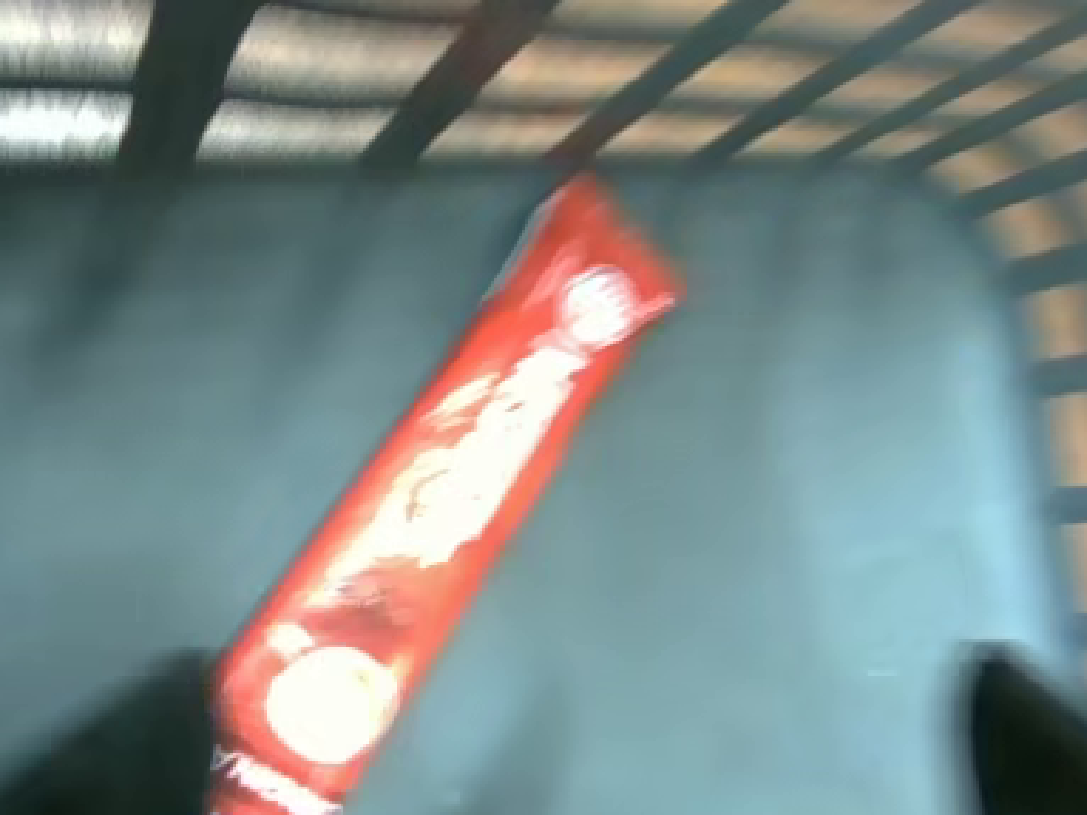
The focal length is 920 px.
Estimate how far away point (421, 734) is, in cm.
16.7
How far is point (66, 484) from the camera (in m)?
0.141
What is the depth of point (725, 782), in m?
0.201
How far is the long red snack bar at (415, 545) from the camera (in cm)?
17.8
